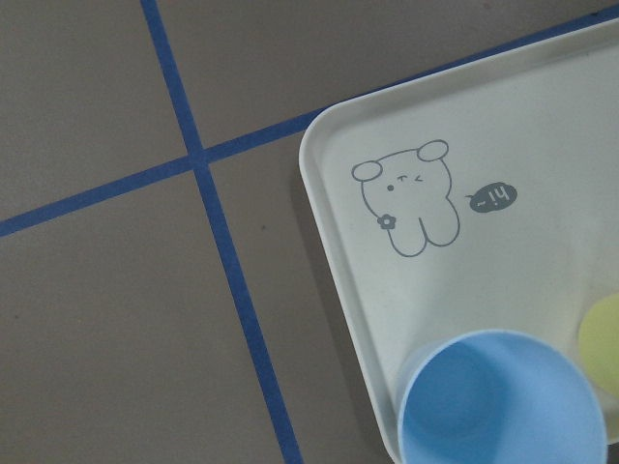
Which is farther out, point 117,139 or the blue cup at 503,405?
point 117,139
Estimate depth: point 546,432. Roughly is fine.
about 21cm
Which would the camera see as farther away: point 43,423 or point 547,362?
point 43,423
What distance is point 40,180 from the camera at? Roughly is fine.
about 28cm
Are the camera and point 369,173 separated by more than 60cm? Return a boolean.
false
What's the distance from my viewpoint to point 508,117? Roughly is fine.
about 27cm
